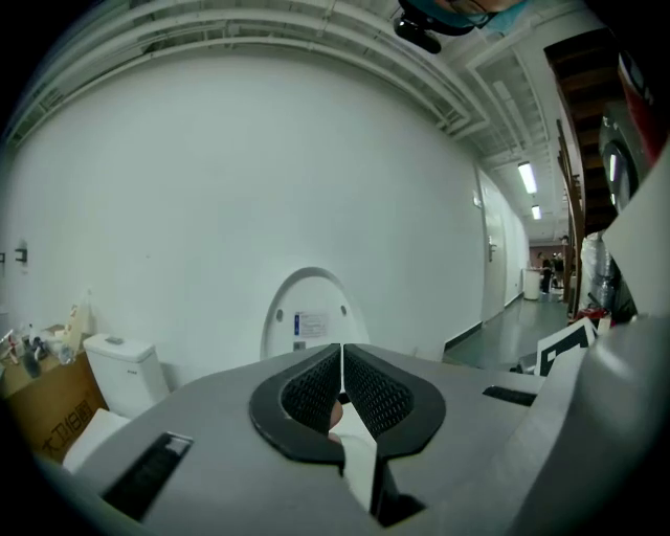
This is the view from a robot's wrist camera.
Depth estimate for the lid @ (310, 314), please. Close to 62.0 cm.
Say the depth of the spot at pixel (472, 222). The depth is 135.7 cm.
The spot at pixel (415, 336) vs the spot at pixel (326, 201): how much deeper into the scene is the first? I'd say 23.8 cm.
Depth comparison between the spot at pixel (422, 183) and the spot at pixel (354, 170): which is farther? I'd go with the spot at pixel (422, 183).
From the camera's point of view, how much farther is the spot at pixel (296, 190) than the spot at pixel (228, 213)? 10.8 cm farther.
